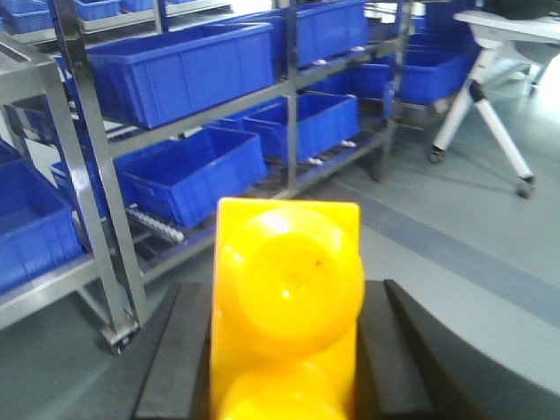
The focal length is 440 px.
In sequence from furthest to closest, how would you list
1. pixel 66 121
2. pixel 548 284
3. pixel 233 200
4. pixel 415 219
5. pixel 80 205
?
1. pixel 415 219
2. pixel 548 284
3. pixel 80 205
4. pixel 66 121
5. pixel 233 200

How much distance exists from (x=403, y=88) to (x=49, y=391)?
70.77 inches

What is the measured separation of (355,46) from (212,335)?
5.735ft

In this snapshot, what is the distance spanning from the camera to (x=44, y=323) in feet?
4.753

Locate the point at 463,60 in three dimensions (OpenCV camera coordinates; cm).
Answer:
(86.6, -70.5, 206.9)

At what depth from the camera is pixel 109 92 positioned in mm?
1093

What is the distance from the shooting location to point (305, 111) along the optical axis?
2.060 meters

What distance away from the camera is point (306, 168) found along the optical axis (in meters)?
1.744

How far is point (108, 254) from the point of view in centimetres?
113.3

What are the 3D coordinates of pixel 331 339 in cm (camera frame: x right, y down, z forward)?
(0.9, 2.4, 8.3)

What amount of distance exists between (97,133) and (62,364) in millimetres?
748

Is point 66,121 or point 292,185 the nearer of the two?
point 66,121

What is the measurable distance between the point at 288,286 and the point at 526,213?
2143 millimetres

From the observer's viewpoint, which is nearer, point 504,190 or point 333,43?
point 333,43

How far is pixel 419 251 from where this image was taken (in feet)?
5.677

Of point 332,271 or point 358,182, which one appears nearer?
point 332,271

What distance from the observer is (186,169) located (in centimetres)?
174.9

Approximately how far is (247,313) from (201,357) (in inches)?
0.60

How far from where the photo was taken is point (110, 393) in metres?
0.076

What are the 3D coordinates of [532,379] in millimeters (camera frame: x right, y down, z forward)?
(720, 483, 1274)

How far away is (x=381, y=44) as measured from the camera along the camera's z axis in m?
1.711

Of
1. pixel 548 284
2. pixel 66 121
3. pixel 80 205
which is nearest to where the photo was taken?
pixel 66 121

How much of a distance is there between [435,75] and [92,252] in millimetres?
1587
